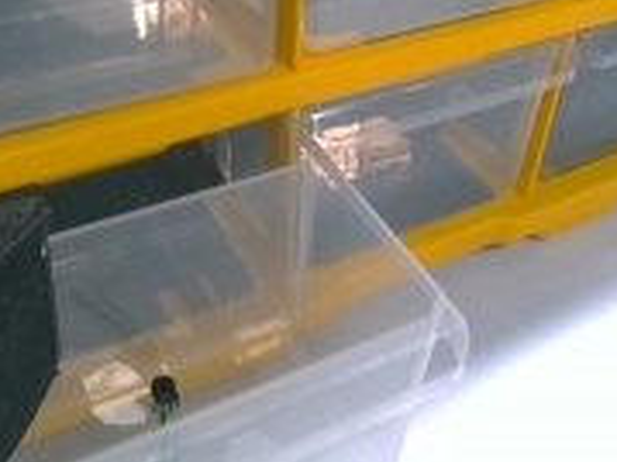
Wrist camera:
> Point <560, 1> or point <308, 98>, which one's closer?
Point <308, 98>, I think.
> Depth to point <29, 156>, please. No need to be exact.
Somewhere near 193 mm.
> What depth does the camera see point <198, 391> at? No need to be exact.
274 mm from the camera.
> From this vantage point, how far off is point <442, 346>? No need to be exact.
198 mm.
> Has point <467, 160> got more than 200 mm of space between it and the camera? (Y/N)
Y.
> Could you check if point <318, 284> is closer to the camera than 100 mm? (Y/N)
N.
